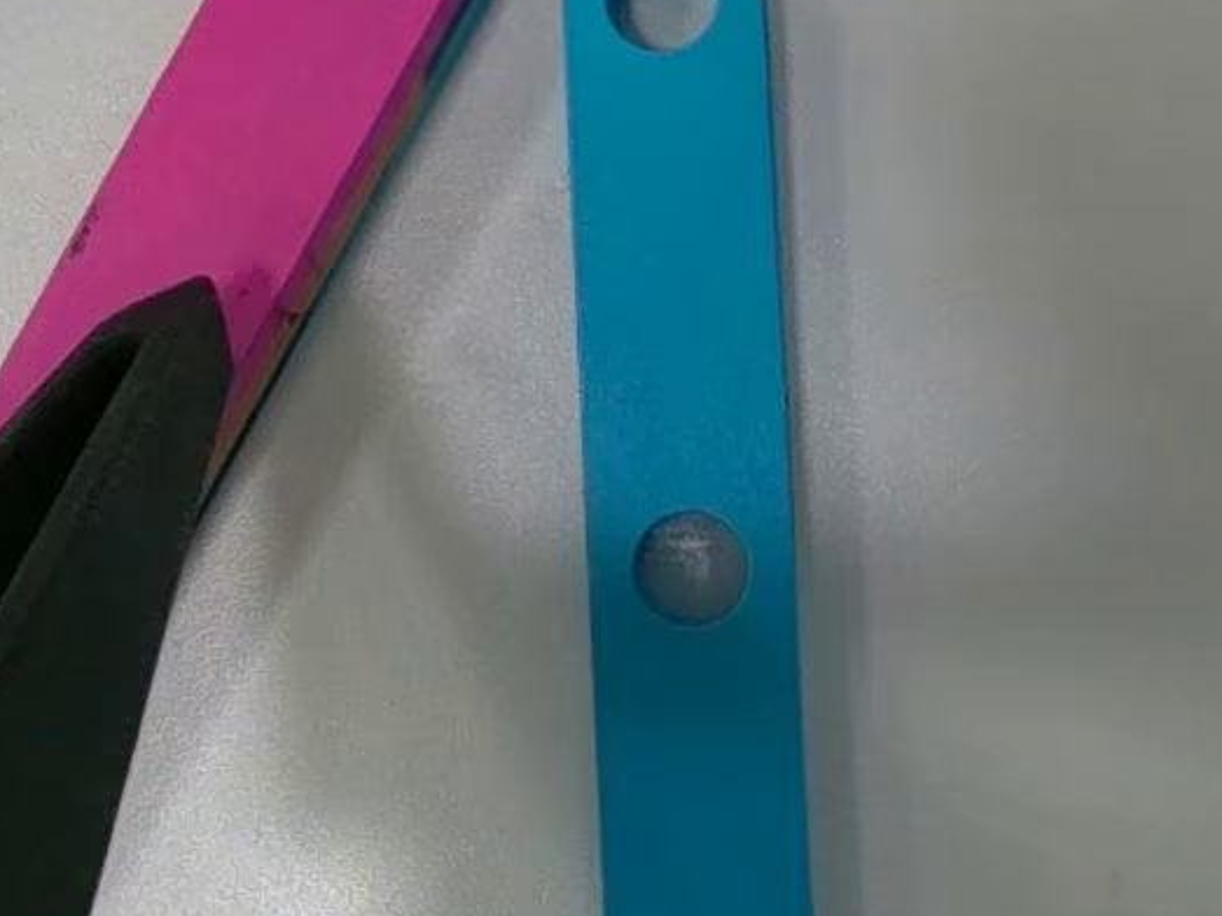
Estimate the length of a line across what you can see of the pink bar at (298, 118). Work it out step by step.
Real span ≈ 2.0 cm
Edge pixels: (177, 52), (382, 164)
Span in pixels = sqrt((382 - 177)^2 + (164 - 52)^2) = 234 px
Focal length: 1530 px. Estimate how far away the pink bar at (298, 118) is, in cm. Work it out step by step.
Distance = focal length * real span / span in pixels = 1530 * 2.0 / 234 = 13.1 cm
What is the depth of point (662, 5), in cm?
14.2
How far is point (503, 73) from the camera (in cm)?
14.2
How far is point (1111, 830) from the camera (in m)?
0.13
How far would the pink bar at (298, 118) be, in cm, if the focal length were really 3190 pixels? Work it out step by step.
Distance = focal length * real span / span in pixels = 3190 * 2.0 / 234 = 27.3 cm
